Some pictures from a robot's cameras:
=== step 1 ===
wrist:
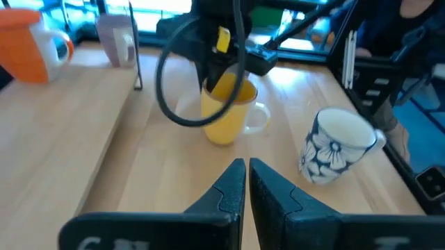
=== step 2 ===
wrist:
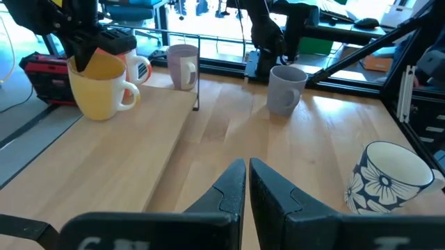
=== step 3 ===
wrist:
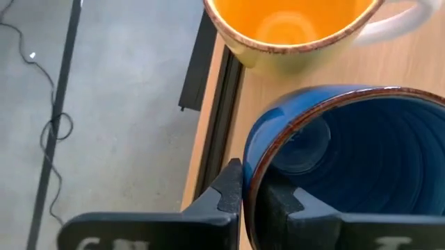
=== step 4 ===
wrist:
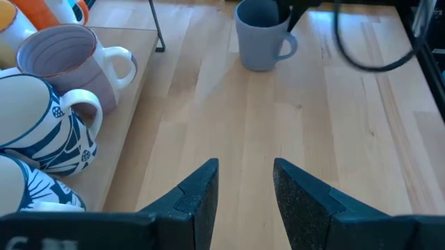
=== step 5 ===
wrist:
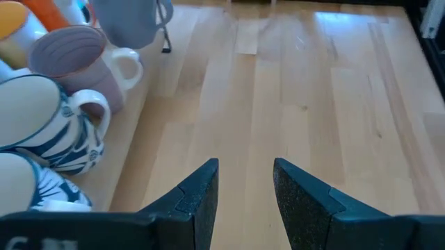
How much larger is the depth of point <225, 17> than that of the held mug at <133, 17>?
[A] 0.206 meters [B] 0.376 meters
[A]

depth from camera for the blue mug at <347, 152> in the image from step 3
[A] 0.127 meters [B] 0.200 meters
[A]

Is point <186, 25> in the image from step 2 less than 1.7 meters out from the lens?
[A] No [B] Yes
[A]

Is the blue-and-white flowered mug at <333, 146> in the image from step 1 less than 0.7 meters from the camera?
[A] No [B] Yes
[B]

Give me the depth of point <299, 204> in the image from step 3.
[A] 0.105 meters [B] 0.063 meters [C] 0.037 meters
[B]

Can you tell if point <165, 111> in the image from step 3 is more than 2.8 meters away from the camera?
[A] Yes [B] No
[B]

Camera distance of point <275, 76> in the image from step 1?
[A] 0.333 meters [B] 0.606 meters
[B]

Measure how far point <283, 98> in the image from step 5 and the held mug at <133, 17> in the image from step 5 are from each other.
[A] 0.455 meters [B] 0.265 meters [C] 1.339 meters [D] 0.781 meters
[B]

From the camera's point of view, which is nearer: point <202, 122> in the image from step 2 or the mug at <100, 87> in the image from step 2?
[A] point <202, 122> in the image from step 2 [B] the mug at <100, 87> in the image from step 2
[B]

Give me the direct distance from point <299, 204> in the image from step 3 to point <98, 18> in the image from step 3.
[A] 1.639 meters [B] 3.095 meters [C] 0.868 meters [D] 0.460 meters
[A]

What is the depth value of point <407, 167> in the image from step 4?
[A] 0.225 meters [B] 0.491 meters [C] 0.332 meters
[C]

